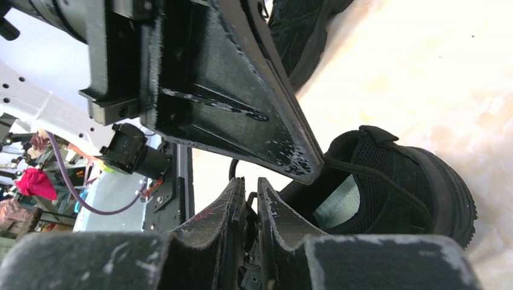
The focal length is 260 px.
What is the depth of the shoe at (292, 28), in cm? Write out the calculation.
Physical span ~ 9.3 cm
Endpoints: (270, 16), (324, 46)
Span in pixels = sqrt((324 - 270)**2 + (46 - 16)**2) = 62 px
Depth = focal length * physical span / span in pixels = 260 * 9.3 / 62 = 39.0 cm
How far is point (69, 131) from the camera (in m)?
0.416
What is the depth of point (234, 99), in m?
0.118
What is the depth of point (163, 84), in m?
0.115
